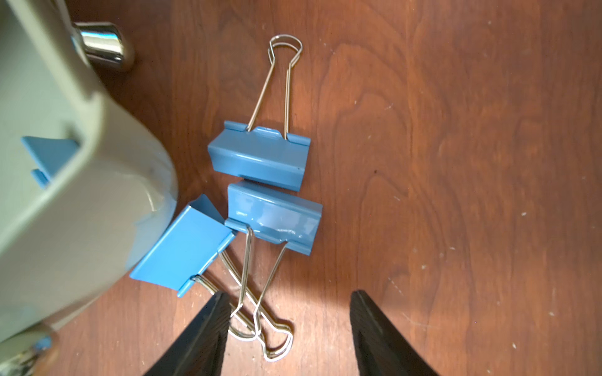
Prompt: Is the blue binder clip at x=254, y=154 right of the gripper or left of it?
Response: left

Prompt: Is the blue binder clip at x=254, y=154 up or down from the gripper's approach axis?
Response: Up.

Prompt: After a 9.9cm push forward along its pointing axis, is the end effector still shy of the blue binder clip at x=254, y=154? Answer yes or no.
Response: No.

